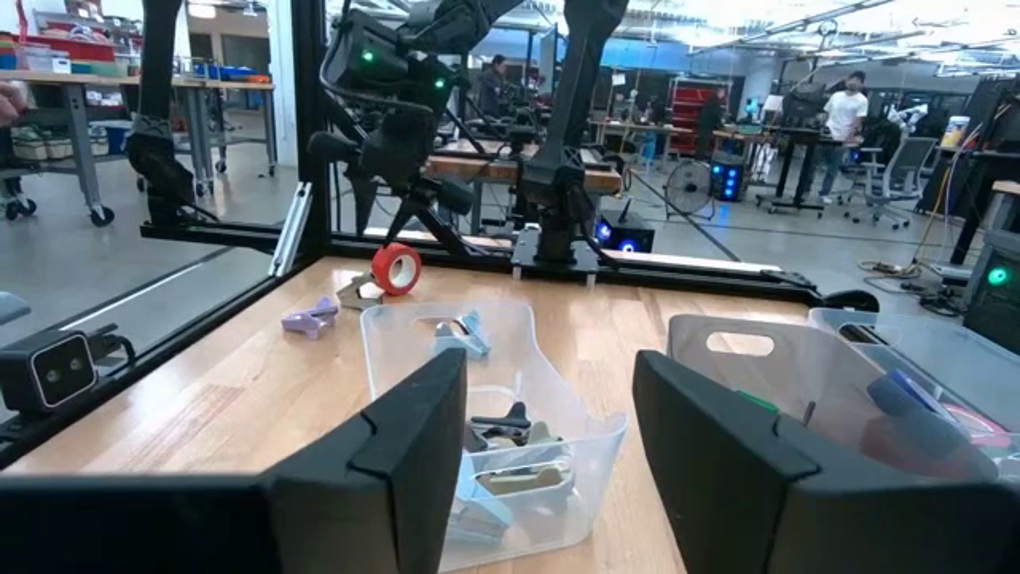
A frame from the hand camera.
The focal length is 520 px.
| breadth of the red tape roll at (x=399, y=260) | 6.2 cm |
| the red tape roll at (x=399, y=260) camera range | 67.1 cm |
